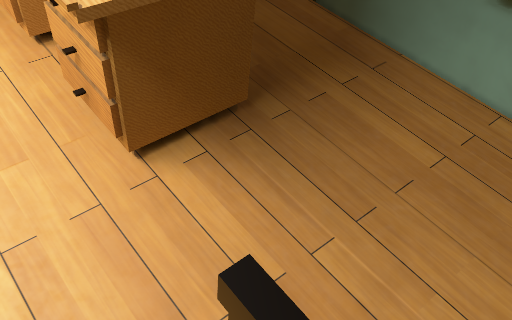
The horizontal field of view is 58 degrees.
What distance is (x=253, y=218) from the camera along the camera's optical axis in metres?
1.724

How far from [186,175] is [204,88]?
0.362 m

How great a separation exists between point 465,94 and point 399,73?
34.7 cm

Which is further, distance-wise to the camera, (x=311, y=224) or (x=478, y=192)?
(x=478, y=192)

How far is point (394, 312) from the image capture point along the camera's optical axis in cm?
150.6

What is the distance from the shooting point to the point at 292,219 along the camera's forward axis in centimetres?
173.5

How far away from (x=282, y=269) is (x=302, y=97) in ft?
3.165

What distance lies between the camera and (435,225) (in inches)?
69.66

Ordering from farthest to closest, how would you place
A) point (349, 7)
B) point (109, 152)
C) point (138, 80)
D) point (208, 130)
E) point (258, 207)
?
1. point (349, 7)
2. point (208, 130)
3. point (109, 152)
4. point (258, 207)
5. point (138, 80)

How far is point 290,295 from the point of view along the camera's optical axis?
151.8 cm

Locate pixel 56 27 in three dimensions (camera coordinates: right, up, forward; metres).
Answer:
(-0.762, 0.506, 1.767)

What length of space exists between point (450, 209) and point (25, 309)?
155.5cm

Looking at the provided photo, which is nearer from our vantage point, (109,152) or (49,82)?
(109,152)

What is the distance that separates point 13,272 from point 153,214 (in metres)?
0.484

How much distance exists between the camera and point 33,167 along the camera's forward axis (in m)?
1.811

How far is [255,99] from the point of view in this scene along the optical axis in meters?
2.215

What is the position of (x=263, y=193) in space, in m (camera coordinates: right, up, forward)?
(0.029, -0.131, 1.812)

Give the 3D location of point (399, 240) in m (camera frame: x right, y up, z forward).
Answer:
(0.530, -0.297, 1.707)

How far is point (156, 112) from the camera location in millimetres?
1788

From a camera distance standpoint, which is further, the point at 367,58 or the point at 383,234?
the point at 367,58

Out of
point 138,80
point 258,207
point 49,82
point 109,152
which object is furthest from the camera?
point 49,82

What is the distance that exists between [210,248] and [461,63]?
161.6cm

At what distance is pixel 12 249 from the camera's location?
1555mm
